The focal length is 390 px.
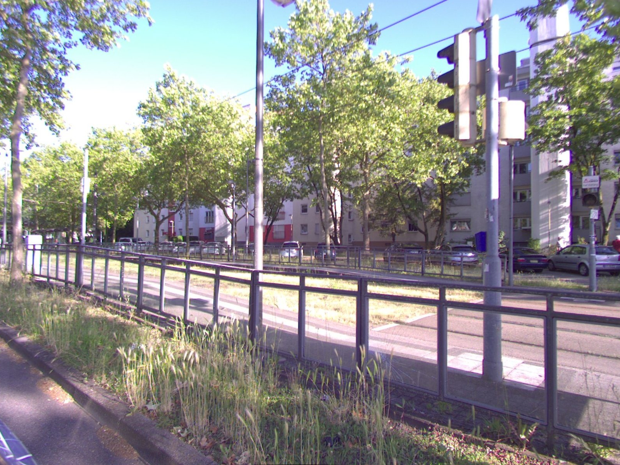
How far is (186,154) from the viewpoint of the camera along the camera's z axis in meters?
26.9

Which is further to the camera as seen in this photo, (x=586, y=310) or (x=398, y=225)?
(x=398, y=225)

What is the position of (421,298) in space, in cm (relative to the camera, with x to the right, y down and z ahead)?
(264, 152, 923)

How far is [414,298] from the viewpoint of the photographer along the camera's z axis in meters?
9.30

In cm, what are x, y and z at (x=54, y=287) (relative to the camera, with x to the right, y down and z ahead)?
(-574, 120, 852)

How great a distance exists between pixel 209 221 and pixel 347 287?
190ft

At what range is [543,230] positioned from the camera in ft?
113

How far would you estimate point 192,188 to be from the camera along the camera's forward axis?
3340 centimetres

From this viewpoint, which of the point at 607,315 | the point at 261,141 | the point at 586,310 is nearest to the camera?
the point at 261,141

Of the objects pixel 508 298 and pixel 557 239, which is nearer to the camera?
pixel 508 298

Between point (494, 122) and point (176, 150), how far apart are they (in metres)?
29.0

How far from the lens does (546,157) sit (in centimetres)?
3440

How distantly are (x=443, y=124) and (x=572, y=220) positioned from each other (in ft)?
134

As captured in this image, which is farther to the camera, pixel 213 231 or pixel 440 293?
pixel 213 231

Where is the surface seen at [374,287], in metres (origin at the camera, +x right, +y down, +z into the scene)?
(1.94, 1.64, 11.86)

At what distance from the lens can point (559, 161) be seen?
3160 centimetres

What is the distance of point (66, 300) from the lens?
7.40 metres

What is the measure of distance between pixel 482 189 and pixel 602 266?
2418 centimetres

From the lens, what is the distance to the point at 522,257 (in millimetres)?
19844

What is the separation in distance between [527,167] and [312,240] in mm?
26678

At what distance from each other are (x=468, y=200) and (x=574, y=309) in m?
35.9

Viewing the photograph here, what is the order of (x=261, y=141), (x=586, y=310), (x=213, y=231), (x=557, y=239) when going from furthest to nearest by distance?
(x=213, y=231), (x=557, y=239), (x=586, y=310), (x=261, y=141)

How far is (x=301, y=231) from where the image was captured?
54958 millimetres
